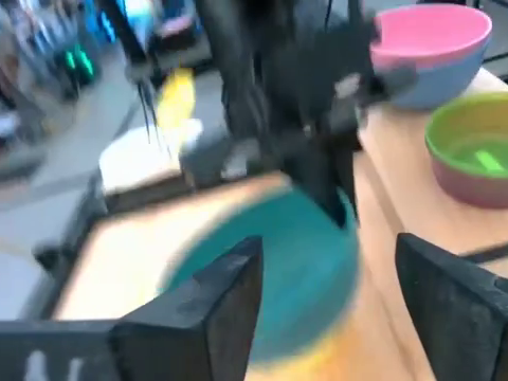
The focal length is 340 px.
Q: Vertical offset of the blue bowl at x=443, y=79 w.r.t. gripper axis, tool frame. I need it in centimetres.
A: 4.6 up
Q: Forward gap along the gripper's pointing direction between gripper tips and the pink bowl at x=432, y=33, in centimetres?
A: 39.6
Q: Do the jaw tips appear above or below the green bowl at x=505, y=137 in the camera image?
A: below
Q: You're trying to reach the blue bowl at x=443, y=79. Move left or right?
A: right
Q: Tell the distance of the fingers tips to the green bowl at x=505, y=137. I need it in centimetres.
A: 29.9
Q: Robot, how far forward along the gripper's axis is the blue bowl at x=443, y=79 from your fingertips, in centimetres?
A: 29.3
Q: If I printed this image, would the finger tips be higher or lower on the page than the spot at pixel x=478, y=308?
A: higher
